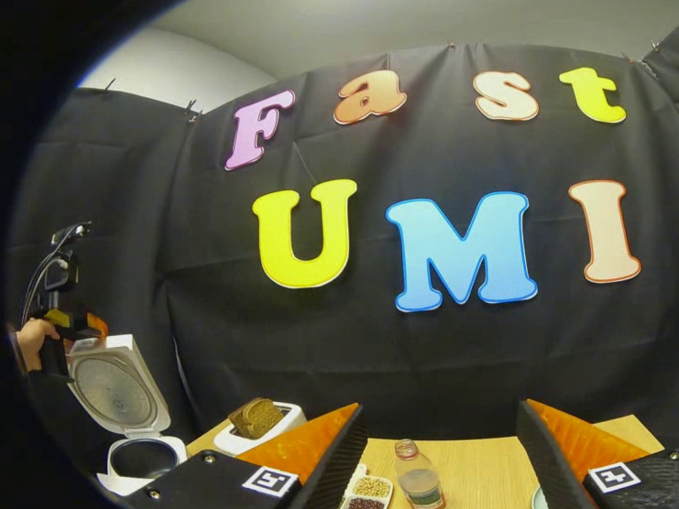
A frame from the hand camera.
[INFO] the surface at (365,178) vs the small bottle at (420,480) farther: The surface at (365,178)
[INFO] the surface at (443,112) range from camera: 68.9 centimetres
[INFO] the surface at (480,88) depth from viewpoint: 66.5 centimetres
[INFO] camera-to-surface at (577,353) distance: 45.9 centimetres
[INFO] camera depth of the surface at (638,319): 39.7 centimetres
